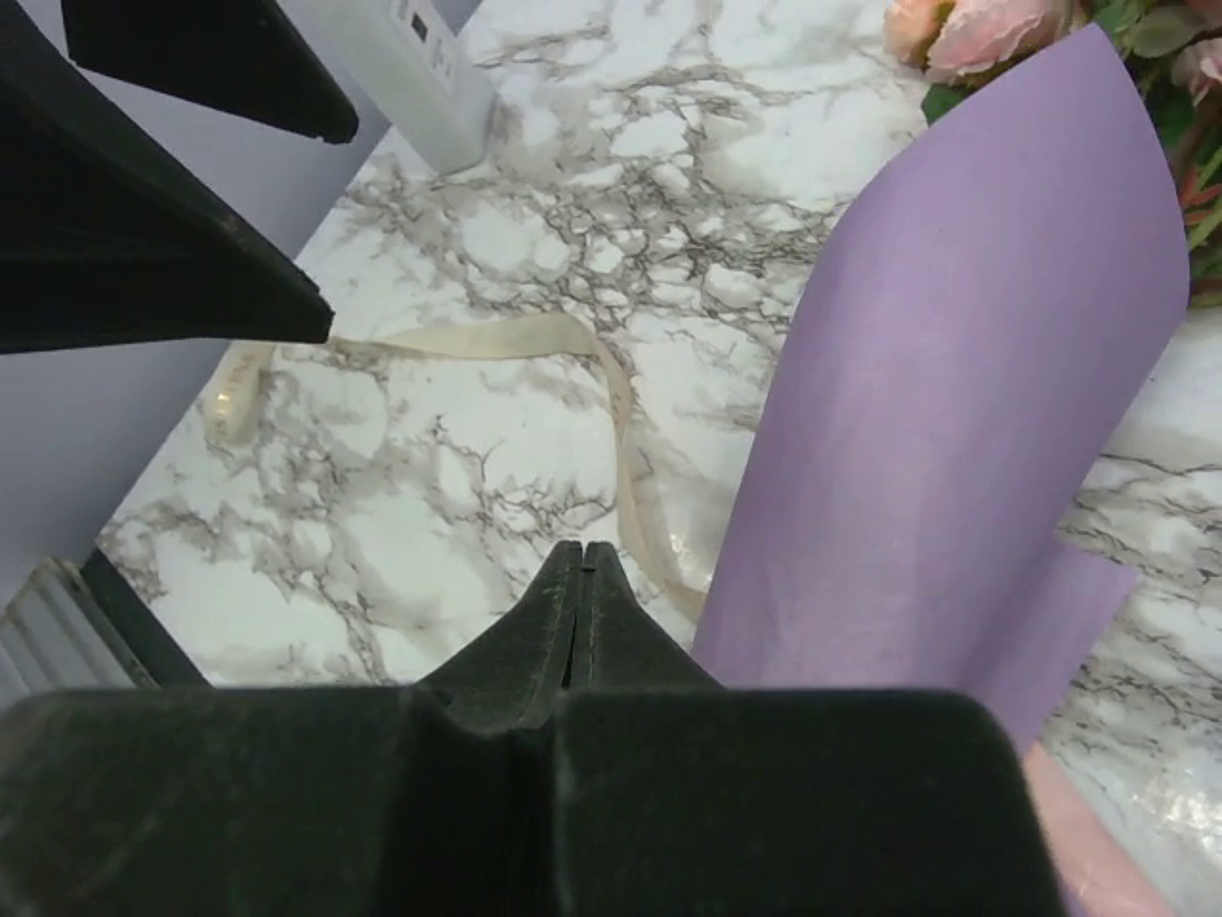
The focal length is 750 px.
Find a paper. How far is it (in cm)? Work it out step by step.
Pixel: (955, 402)
Edge pixels: (795, 320), (1120, 419)
Size in the image = √((1120 - 795)² + (419 - 320)²) = 340 px
True size ≈ 12.9 cm
Depth = focal length · true size / size in the image = 750 · 12.9 / 340 = 28.5 cm
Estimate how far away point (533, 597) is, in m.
0.113
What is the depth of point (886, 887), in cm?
2.9
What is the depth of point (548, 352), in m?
0.462
